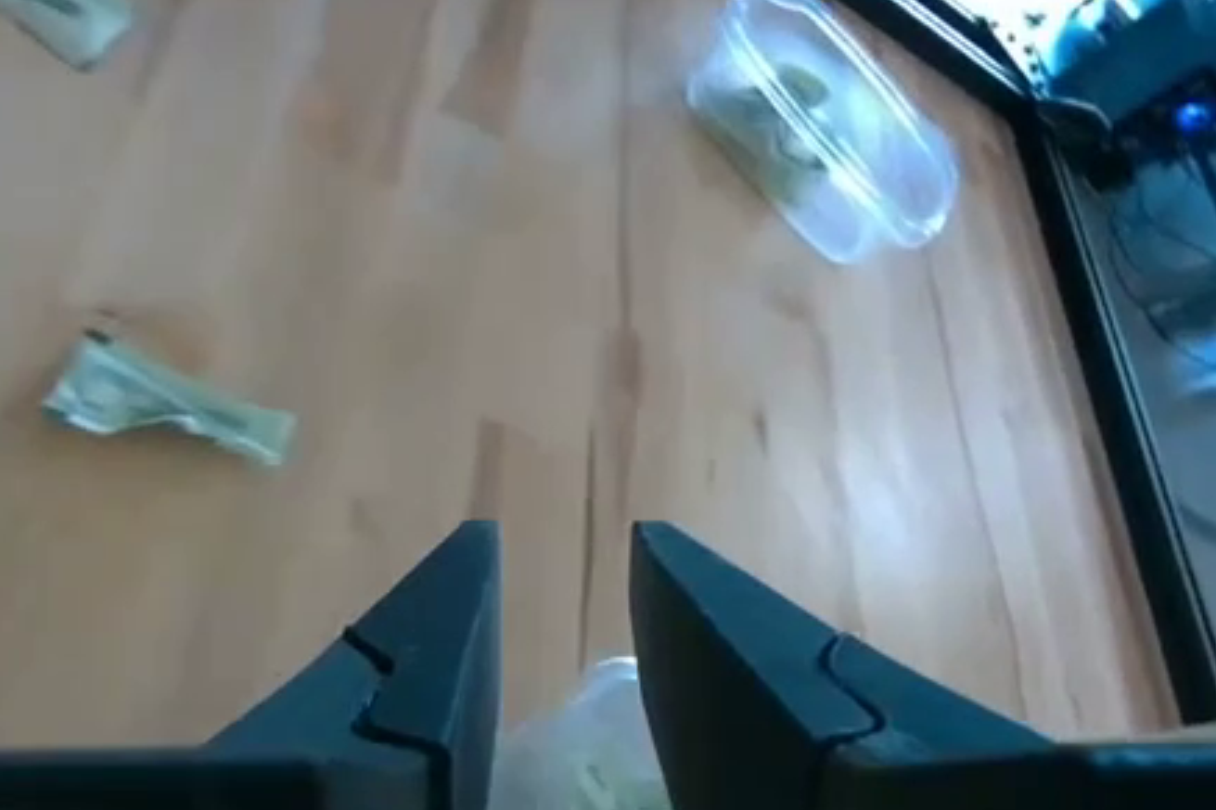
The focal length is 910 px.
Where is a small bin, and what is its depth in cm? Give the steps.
Location: (816, 126)
Edges: (720, 19), (922, 241)
Size in pixels = sqrt((922 - 720)^2 + (241 - 19)^2) = 300 px
True size ≈ 14.0 cm
Depth = focal length * true size / size in pixels = 910 * 14.0 / 300 = 42.5 cm
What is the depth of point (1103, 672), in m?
0.424
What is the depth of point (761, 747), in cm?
7.3
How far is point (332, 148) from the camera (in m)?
0.317
